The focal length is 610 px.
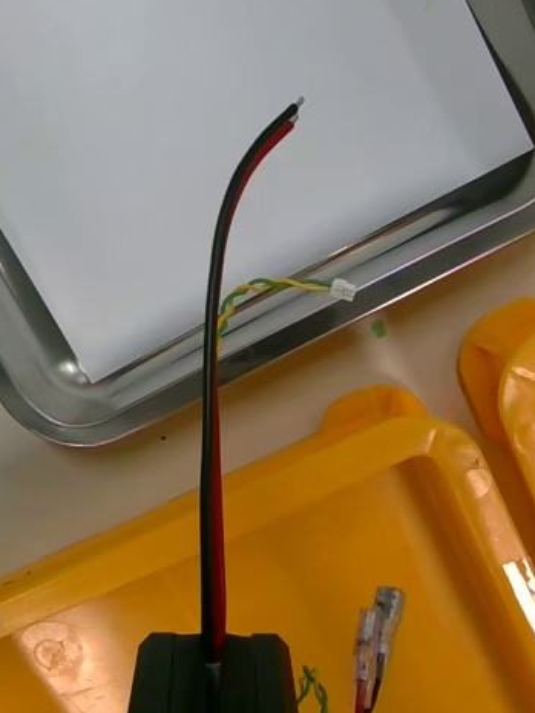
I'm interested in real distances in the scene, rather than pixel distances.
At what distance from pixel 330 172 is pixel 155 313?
0.096 meters

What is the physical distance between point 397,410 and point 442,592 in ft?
0.334

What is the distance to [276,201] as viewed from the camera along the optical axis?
0.257 meters

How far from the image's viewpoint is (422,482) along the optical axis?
28.6 cm

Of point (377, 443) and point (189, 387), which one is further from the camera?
point (189, 387)

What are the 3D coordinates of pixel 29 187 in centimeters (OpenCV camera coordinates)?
(-10.3, -7.3, 25.5)

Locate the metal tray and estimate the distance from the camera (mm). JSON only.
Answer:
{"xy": [14, 336], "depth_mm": 255}

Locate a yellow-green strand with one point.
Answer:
[264, 285]

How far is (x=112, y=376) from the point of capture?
0.272 metres

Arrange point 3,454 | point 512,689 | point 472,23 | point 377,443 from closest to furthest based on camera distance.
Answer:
point 377,443 < point 472,23 < point 3,454 < point 512,689

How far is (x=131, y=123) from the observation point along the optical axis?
0.249 meters

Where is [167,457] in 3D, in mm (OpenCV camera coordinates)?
(-48, 49, 289)

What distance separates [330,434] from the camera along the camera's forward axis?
0.274 m

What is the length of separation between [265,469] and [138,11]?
0.189 meters

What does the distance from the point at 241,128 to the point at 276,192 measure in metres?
0.030

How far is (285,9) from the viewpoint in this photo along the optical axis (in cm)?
24.0

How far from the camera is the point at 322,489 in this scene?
8.59 inches

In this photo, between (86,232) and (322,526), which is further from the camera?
(322,526)

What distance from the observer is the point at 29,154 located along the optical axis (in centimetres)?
25.2
